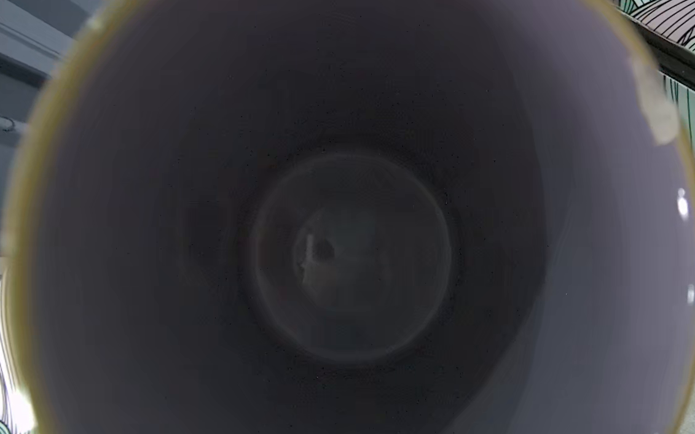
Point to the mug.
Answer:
(355, 257)

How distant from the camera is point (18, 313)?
59 mm

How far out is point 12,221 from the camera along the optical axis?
0.061 m

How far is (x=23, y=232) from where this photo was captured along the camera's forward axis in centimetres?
6.1

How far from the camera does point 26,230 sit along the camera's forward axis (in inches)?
2.40
